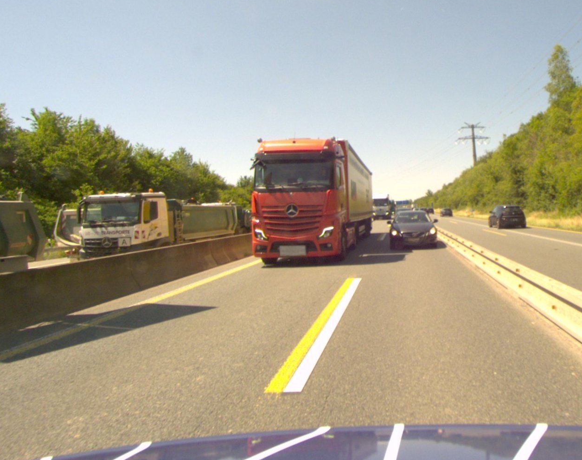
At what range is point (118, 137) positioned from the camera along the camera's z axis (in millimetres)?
62955

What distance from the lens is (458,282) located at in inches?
338

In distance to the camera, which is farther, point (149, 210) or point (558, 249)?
point (149, 210)

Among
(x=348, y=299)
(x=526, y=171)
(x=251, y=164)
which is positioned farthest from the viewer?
(x=526, y=171)

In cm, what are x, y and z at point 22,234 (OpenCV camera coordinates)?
(-620, 6, 1237)

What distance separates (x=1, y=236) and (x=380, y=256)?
996 cm

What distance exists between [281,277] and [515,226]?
55.5ft

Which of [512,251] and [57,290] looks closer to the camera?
[57,290]

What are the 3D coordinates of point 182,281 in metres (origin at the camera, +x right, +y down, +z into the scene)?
(-2.54, 1.29, 11.99)

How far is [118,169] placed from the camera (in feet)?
184

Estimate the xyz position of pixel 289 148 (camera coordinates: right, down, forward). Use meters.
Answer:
(0.11, -2.32, 12.39)

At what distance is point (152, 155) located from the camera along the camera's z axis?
65.2 metres

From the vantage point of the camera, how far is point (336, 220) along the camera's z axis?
12.2 meters

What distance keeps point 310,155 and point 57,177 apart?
38.9 metres

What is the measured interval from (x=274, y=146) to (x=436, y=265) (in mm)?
5746

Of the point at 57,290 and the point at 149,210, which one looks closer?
the point at 57,290

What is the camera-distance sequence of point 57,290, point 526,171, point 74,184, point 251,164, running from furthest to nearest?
point 74,184
point 526,171
point 251,164
point 57,290

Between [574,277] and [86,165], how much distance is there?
159 ft

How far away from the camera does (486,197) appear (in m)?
60.9

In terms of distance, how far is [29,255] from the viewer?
12820 mm

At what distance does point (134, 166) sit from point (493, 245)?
5431cm

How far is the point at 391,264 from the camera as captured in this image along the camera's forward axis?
12.3 metres

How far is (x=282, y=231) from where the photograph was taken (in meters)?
12.3
